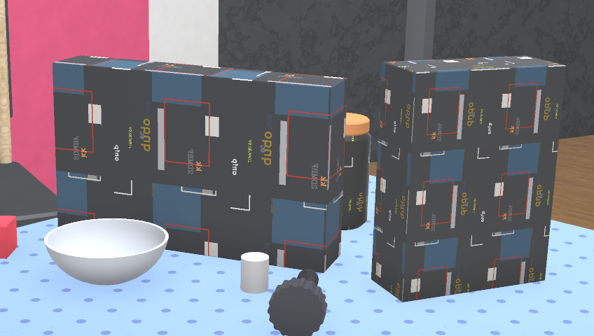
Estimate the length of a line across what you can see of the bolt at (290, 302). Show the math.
Real span ≈ 4.7 cm
Edges: (269, 302), (326, 302)
Span in pixels = 326 − 269 = 57 px
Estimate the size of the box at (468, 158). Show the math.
Real span ≈ 22.0 cm
Edges: (462, 293), (474, 58)
Span in pixels = √((474 − 462)² + (293 − 58)²) = 235 px
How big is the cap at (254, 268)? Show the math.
Real span ≈ 3.8 cm
Edges: (254, 252), (254, 293)
Span in pixels = 293 − 252 = 41 px
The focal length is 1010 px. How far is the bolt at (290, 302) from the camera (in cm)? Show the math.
Depth = focal length × real span / span in pixels = 1010 × 4.7 / 57 = 83.3 cm
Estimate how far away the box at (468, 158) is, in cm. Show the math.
Depth = focal length × real span / span in pixels = 1010 × 22.0 / 235 = 94.6 cm
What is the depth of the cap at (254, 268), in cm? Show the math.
Depth = focal length × real span / span in pixels = 1010 × 3.8 / 41 = 93.6 cm
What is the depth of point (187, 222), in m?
1.027
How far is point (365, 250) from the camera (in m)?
1.060
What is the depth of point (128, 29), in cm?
292.1
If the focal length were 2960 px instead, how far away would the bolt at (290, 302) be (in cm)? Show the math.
Depth = focal length × real span / span in pixels = 2960 × 4.7 / 57 = 244.1 cm
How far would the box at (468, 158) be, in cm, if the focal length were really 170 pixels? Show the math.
Depth = focal length × real span / span in pixels = 170 × 22.0 / 235 = 15.9 cm
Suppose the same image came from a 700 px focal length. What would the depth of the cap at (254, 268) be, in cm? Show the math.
Depth = focal length × real span / span in pixels = 700 × 3.8 / 41 = 64.9 cm
